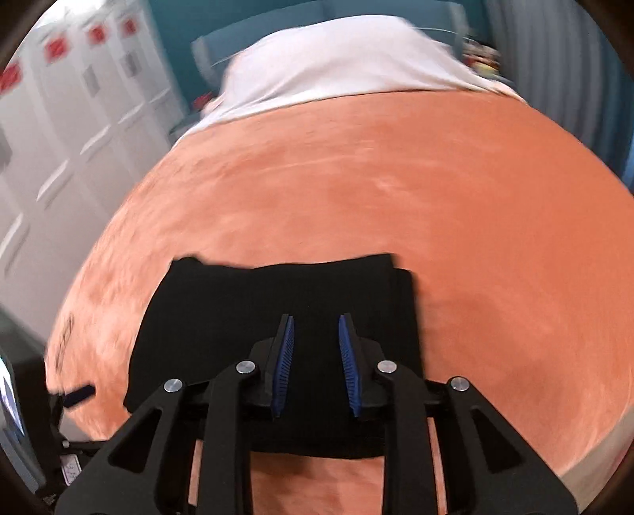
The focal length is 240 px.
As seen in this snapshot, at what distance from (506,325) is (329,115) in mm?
695

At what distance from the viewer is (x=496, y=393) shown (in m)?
0.148

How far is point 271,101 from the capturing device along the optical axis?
910 mm

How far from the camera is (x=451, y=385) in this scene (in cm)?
6.2

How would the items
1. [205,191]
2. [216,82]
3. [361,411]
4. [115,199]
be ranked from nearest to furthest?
[361,411]
[205,191]
[115,199]
[216,82]

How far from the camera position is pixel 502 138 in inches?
15.94

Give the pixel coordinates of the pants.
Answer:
[246, 317]

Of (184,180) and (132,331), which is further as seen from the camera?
(184,180)

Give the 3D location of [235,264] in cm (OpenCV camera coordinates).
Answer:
(-11.0, 0.9, 32.2)

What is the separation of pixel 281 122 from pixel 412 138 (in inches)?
17.55

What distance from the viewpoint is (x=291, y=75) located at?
0.847 metres

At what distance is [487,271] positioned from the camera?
22.6 cm

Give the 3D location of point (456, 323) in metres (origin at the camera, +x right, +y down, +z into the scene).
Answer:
(0.139, 0.064, 0.205)

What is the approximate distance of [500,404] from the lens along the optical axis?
0.138 m

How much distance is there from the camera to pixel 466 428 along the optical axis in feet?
0.143

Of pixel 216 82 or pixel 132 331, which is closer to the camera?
pixel 132 331

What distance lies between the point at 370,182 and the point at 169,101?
2.222 meters

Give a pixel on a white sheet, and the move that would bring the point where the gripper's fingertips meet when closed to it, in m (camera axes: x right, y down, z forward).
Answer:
[341,75], offset (0.106, -0.797, 0.677)

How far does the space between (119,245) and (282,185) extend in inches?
17.87
